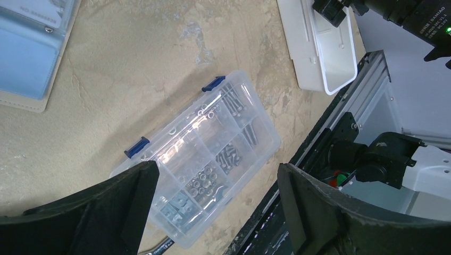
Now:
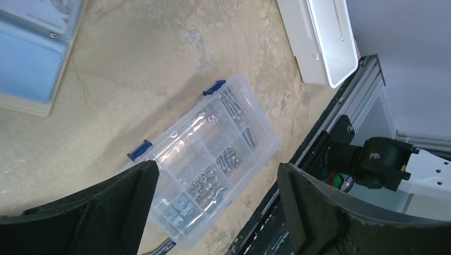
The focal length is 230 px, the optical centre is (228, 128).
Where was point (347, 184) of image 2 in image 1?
[350, 182]
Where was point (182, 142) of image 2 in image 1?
[180, 139]
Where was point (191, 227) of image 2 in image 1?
[190, 225]
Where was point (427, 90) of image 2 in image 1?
[434, 87]
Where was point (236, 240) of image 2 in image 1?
[236, 238]
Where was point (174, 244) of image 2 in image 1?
[172, 242]
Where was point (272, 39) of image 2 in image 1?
[274, 34]
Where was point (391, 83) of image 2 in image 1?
[397, 79]
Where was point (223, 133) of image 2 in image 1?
[222, 130]
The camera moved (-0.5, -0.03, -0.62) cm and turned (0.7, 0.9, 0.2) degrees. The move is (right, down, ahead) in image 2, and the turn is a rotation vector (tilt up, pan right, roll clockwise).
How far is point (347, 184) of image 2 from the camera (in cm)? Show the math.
In image 1: (350, 182)
Lens distortion: small
Without the rotation = (350, 182) rotated by (-0.7, -0.9, -0.2) degrees = (346, 184)
Shift in x = 346 − 347 = -1 px, too small to triangulate
Depth ≈ 51.9 cm
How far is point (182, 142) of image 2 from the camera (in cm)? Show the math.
In image 1: (180, 139)
Lens distortion: small
Without the rotation = (180, 139) rotated by (-0.7, -0.9, -0.2) degrees = (176, 142)
Shift in x = 176 − 182 = -6 px, too small to triangulate
Depth ≈ 26.8 cm
